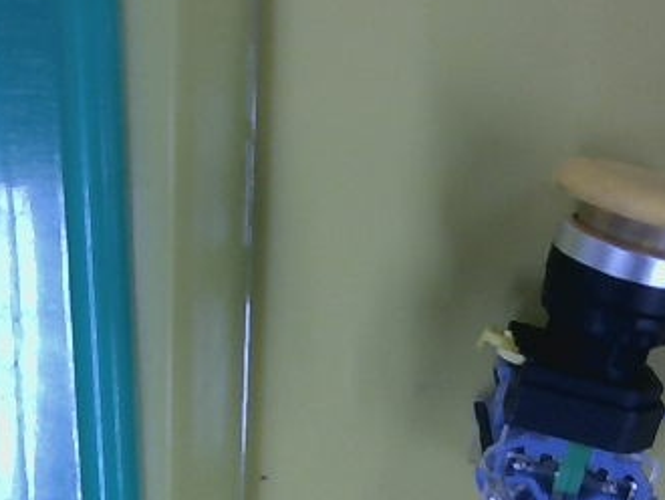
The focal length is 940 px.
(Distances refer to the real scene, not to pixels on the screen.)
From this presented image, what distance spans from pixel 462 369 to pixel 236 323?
53mm

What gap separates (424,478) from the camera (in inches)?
8.80

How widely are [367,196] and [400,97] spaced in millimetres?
23

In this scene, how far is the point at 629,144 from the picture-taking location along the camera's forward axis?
0.673 feet

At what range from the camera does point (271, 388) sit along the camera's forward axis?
22.0cm

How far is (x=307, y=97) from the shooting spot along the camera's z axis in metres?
0.206

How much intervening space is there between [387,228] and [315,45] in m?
0.043

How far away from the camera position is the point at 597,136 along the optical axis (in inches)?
8.07

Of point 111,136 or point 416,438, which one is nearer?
point 111,136

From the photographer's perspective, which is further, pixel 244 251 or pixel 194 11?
pixel 244 251

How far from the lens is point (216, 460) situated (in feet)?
0.712

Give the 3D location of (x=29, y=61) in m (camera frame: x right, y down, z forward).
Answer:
(-0.065, -0.041, 0.204)

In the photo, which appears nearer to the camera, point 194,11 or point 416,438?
point 194,11

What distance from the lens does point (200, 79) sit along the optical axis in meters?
0.193

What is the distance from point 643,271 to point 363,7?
0.265 ft

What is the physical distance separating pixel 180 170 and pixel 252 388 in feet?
0.189

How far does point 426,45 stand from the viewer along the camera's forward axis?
0.203 metres

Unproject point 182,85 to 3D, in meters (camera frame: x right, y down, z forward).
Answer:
(-0.030, -0.033, 0.189)

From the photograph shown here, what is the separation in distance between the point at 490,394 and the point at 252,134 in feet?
0.262

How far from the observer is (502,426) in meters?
0.196

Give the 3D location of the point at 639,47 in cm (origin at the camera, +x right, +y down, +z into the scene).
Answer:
(6.6, -4.4, 20.1)
